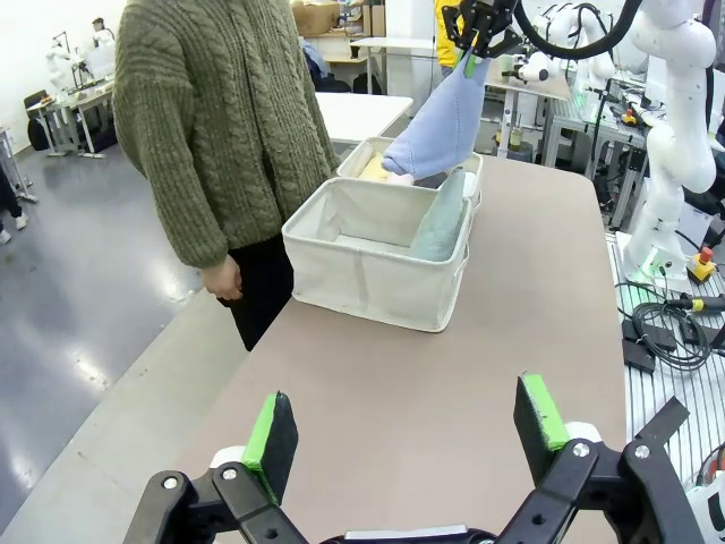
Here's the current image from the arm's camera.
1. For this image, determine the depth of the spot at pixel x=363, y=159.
around 931 millimetres
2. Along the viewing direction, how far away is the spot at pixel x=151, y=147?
around 552 millimetres
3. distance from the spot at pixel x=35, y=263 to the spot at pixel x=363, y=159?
around 2759 millimetres
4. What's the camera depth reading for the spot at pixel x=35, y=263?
around 2336 millimetres
